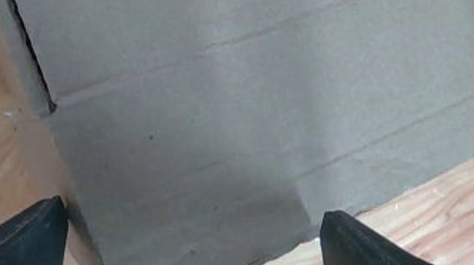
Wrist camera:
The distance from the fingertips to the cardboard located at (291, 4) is 6.2 cm.
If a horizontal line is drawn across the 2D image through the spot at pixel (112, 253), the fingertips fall above it.
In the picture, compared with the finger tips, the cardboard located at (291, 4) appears higher.
